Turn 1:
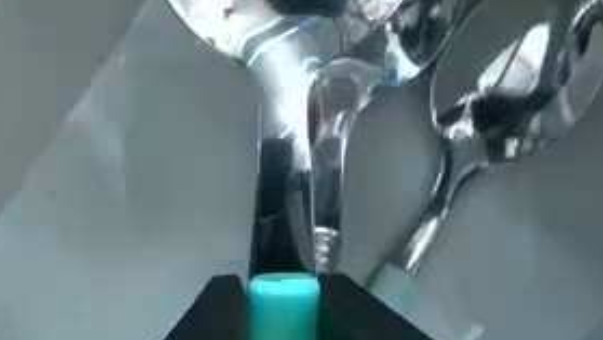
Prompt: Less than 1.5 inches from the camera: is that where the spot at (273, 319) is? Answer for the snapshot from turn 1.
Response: nope

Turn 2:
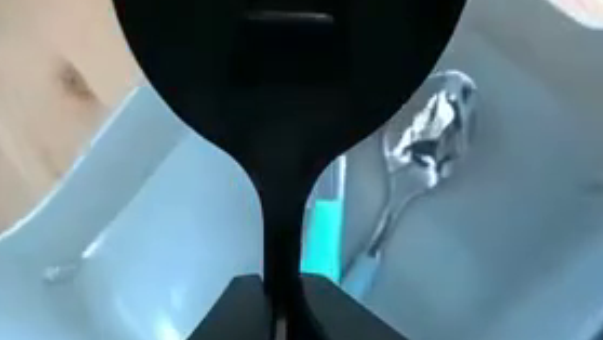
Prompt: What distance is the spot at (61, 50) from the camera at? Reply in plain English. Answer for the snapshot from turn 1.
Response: The spot at (61, 50) is at a depth of 6.2 inches.

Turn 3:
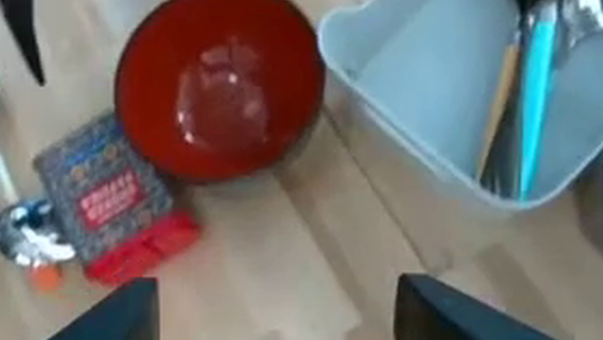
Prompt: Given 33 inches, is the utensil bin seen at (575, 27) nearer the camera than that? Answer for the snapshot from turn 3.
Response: yep

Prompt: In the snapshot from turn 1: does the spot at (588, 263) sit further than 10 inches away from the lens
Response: nope

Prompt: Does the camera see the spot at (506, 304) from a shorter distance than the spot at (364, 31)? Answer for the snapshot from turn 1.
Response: nope

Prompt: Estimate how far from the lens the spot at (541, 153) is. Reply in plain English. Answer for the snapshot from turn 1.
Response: The spot at (541, 153) appears at a camera distance of 6.1 inches.

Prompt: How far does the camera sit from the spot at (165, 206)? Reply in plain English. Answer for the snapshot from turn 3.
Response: The spot at (165, 206) is at a depth of 14.6 inches.

